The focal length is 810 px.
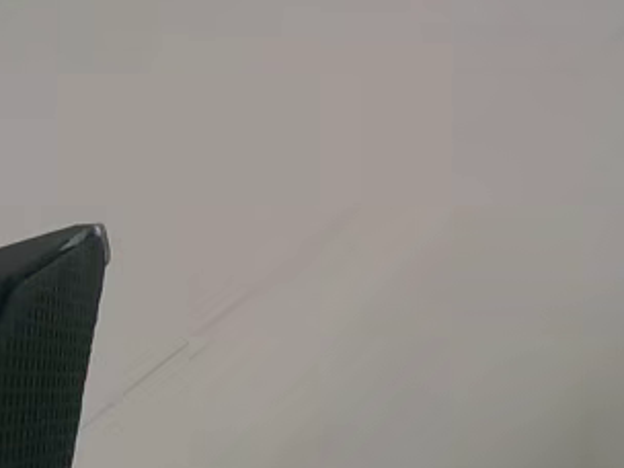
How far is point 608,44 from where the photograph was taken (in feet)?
0.924

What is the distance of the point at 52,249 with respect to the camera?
89mm

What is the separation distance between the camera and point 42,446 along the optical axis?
0.266 ft

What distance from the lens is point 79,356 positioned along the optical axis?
0.313 feet

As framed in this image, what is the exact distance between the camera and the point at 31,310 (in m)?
0.079
